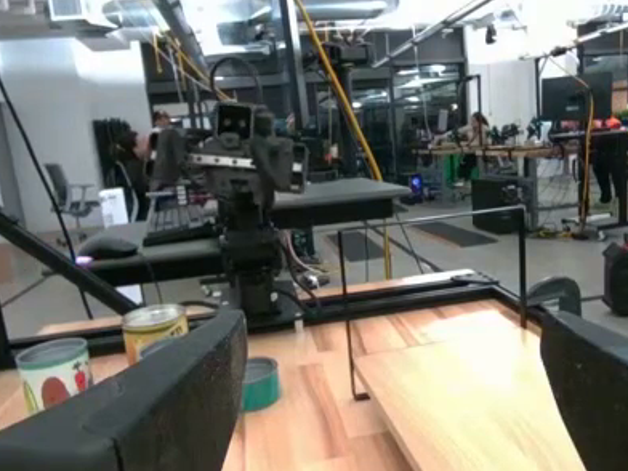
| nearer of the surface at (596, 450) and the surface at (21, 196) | surface at (596, 450) |
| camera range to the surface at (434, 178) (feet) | 16.9 |
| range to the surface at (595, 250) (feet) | 12.6 |
